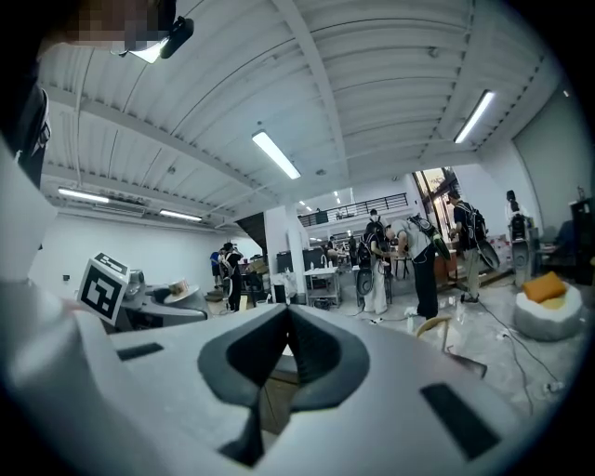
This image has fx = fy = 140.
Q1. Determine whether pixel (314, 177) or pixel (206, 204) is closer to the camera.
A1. pixel (314, 177)

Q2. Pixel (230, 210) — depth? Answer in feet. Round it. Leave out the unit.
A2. 14

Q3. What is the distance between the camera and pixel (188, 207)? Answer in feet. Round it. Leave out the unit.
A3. 10

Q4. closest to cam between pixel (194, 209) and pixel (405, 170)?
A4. pixel (405, 170)

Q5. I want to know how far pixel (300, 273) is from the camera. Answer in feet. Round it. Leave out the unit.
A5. 11

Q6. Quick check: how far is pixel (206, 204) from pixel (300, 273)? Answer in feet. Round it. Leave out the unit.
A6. 10

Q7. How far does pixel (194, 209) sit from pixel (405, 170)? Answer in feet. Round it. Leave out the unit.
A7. 17

